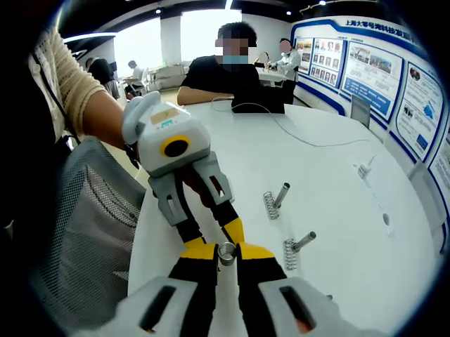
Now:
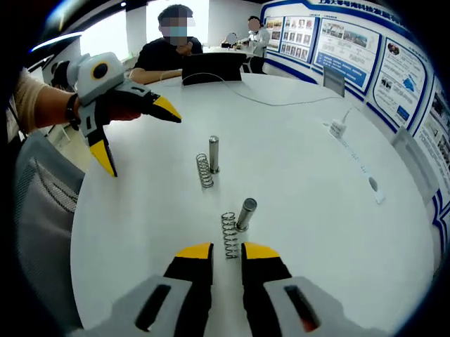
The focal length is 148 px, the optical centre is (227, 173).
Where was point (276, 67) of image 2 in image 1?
[307, 91]
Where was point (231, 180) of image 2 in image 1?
[289, 214]
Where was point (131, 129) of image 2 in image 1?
hidden
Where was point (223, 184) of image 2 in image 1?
[284, 217]
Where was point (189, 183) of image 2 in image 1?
[259, 214]
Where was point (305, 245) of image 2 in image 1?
[333, 262]
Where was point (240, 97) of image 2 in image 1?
[288, 135]
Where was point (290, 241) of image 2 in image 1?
[324, 260]
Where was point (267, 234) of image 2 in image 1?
[311, 254]
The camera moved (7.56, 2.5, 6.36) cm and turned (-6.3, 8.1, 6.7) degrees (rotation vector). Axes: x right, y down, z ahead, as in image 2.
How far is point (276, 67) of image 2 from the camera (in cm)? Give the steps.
In image 1: (307, 91)
Lens distortion: too large to triangulate
Depth by eye ≈ 270.4 cm
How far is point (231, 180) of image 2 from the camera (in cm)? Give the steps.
In image 1: (289, 214)
Lens distortion: too large to triangulate
Depth by eye ≈ 20.1 cm
